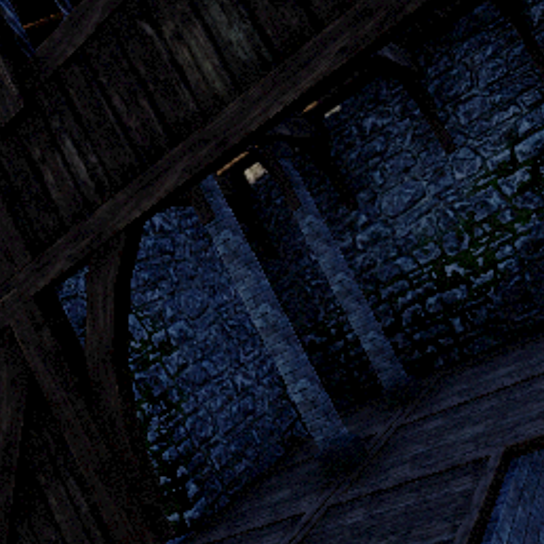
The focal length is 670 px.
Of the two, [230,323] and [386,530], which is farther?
[230,323]

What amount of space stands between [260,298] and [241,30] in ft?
23.1

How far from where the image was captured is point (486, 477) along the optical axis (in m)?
6.78

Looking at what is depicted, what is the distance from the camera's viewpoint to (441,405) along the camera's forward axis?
10.9m

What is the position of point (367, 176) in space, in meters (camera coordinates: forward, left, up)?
(15.07, -1.95, 1.99)

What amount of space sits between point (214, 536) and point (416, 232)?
26.4 ft

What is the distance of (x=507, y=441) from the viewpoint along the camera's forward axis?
7600 millimetres

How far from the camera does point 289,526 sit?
825 centimetres

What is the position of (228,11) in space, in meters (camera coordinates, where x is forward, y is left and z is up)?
(3.03, 0.21, 1.12)

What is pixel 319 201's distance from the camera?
15.6 metres

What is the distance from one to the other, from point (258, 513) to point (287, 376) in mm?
2034

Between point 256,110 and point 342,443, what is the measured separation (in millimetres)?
7484

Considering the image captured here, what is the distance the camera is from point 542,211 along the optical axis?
13795 millimetres

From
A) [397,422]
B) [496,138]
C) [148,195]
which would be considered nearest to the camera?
[148,195]

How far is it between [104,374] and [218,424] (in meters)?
8.87

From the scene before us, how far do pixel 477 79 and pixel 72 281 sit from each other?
8701 mm

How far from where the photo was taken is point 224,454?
39.1 feet

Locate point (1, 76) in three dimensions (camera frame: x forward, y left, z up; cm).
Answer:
(349, 144, 102)

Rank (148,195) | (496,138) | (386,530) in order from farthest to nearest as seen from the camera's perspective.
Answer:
1. (496,138)
2. (386,530)
3. (148,195)

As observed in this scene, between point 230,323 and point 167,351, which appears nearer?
point 167,351

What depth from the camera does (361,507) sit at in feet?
25.5

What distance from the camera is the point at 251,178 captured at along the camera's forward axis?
16.2 metres

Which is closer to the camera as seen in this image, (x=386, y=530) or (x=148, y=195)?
(x=148, y=195)
